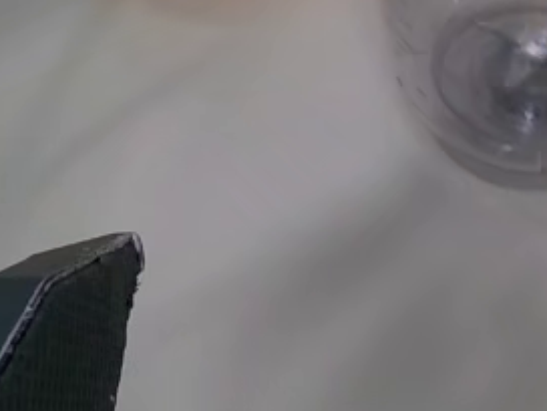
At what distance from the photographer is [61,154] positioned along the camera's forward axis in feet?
0.953

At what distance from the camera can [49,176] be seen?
0.939 feet

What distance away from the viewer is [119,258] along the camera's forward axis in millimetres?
98

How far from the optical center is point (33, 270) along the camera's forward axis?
8.4cm
